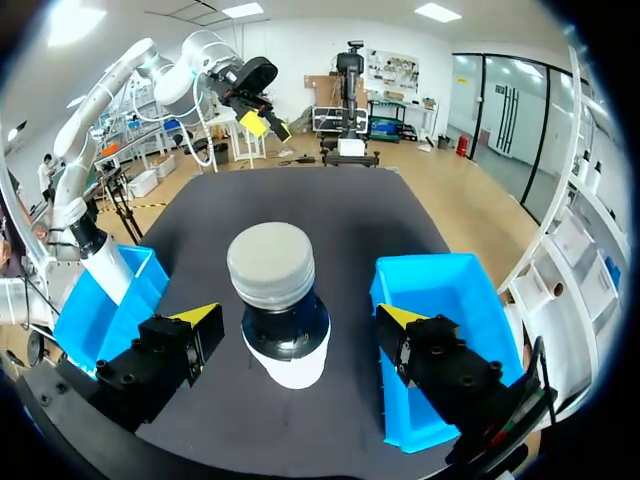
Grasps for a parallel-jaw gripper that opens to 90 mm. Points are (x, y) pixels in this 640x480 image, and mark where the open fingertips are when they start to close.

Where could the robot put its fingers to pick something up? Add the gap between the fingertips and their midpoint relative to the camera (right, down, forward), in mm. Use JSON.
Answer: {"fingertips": [[223, 310], [334, 284]], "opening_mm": 62, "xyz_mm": [-15, 34, 107]}

